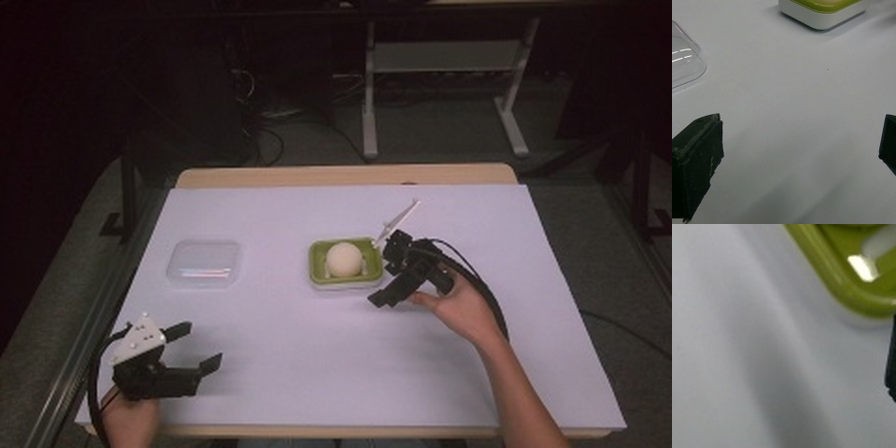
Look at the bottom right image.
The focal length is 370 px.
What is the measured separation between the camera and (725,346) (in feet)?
0.532

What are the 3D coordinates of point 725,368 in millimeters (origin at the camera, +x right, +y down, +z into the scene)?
(-25, 14, 161)

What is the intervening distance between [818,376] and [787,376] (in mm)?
13

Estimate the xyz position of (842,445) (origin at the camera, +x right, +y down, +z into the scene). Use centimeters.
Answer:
(2.3, 4.4, 15.9)

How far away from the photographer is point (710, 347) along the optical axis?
0.162 metres

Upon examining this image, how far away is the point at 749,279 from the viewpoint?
0.545 feet

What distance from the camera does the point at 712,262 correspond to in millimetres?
166

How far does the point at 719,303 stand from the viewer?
0.164 metres

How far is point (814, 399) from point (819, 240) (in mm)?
66

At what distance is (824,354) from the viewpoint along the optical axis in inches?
6.43

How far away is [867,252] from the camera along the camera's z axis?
0.548 ft

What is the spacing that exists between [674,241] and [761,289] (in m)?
0.048

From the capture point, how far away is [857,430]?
0.160 metres

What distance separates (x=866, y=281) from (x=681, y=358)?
87mm

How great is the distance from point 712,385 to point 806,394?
40 mm

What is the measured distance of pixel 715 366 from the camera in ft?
0.527

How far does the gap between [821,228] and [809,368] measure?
0.062 metres

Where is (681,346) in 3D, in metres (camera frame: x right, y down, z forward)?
(-0.046, 0.005, 0.161)
